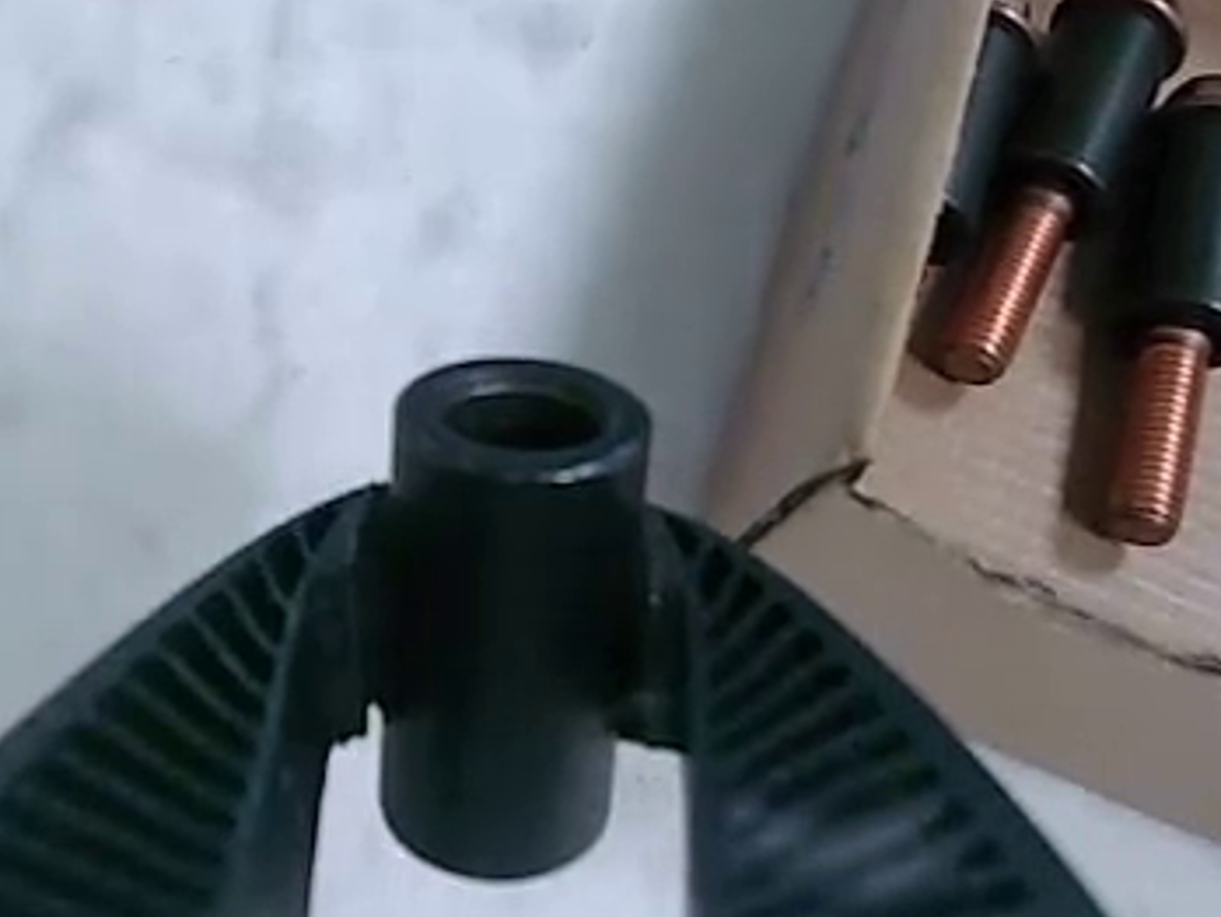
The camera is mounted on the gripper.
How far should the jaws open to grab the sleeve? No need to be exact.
2 cm.

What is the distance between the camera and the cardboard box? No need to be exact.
17 cm.

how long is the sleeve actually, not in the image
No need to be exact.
4 cm.

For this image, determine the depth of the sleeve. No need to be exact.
12 cm.

